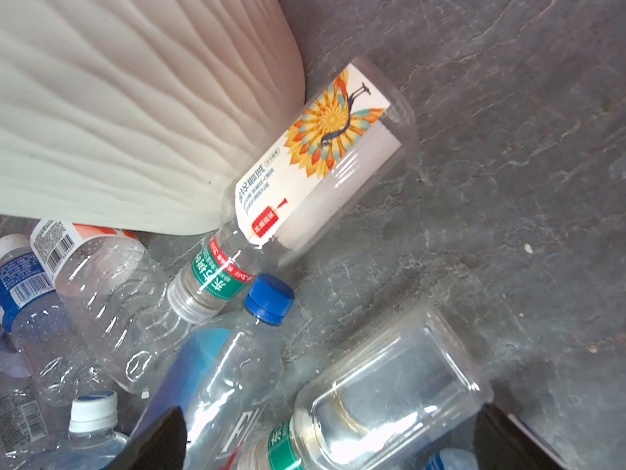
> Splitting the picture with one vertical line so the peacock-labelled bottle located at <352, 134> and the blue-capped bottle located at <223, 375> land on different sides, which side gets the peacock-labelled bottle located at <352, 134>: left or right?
Right.
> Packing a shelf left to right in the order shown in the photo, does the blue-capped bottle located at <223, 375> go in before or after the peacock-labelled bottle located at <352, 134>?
Before.
